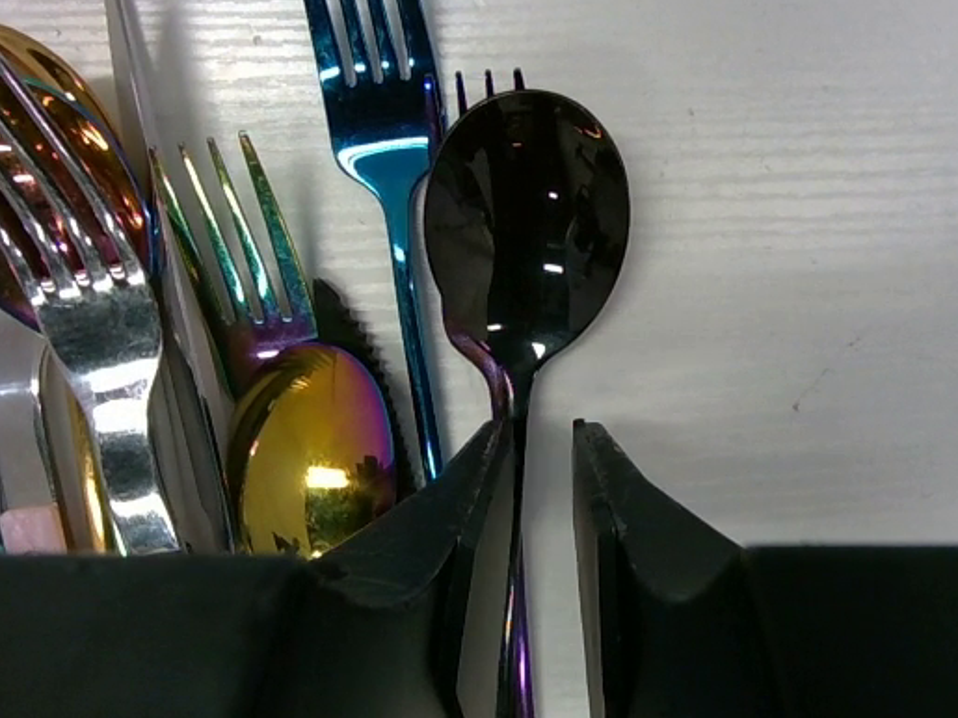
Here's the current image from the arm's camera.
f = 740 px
From the camera's view, is the claim 'the blue fork at (384, 123) is not left of the dark spoon at (529, 185)' mistaken?
Answer: yes
If your gaze crosses the photo side to side and lands on the dark spoon at (529, 185) later than the blue fork at (384, 123), which edge is it heading toward, right or left?
Answer: right
